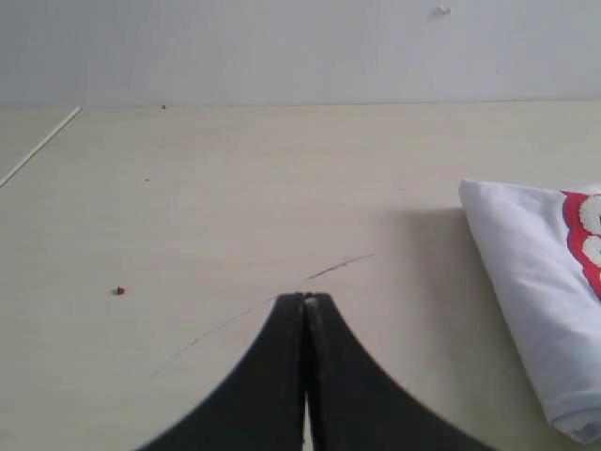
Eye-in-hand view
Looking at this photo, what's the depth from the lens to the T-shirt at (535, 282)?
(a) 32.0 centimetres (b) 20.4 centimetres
(a)
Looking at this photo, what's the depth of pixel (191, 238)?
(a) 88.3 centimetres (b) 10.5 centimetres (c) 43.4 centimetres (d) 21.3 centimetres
(c)
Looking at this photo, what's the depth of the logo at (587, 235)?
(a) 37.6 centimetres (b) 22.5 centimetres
(a)
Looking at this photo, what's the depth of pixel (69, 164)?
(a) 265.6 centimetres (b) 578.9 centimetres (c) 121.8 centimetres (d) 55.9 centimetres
(d)
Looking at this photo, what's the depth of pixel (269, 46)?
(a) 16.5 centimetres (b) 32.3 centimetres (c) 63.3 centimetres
(c)
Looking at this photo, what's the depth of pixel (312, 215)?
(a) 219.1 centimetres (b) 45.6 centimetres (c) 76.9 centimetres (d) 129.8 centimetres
(b)
